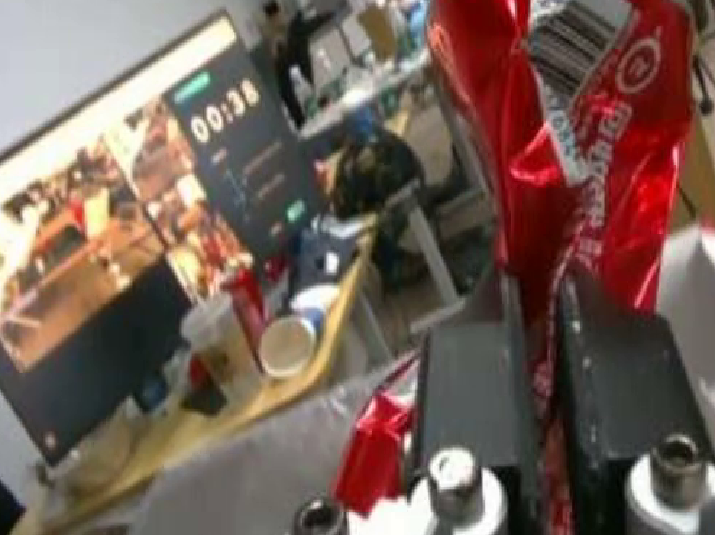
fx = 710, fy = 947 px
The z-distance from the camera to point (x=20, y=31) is 11.1ft.
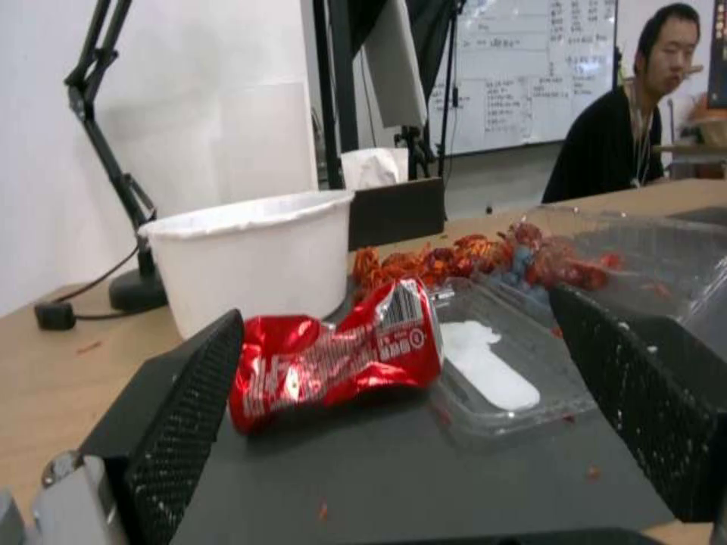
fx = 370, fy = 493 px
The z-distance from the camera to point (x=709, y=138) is 4.4ft.
